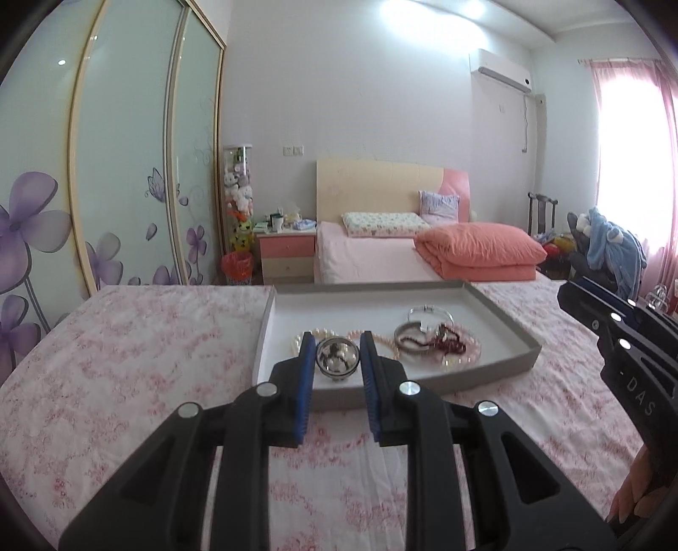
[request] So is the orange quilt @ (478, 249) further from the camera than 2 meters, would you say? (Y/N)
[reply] N
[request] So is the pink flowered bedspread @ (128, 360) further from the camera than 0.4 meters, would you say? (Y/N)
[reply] N
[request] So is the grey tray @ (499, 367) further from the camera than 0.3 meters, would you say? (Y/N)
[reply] N
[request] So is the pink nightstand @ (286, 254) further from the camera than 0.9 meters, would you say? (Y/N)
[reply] Y
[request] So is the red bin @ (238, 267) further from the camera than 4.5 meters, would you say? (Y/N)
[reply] N
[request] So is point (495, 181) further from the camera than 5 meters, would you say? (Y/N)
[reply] N
